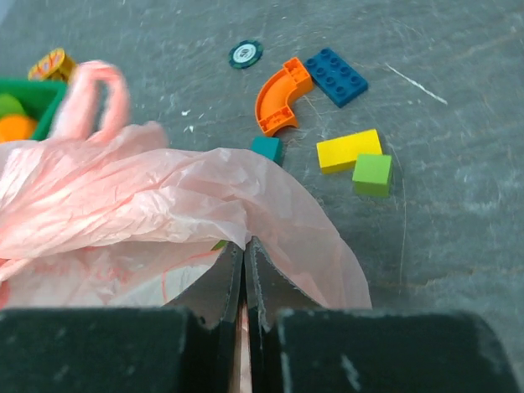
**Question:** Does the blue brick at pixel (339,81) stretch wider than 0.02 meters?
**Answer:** yes

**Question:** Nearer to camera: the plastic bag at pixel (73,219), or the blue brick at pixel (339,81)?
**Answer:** the plastic bag

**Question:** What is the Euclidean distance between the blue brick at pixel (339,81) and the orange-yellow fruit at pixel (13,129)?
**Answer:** about 0.354 meters

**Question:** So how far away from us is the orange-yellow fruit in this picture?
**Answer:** about 0.401 meters

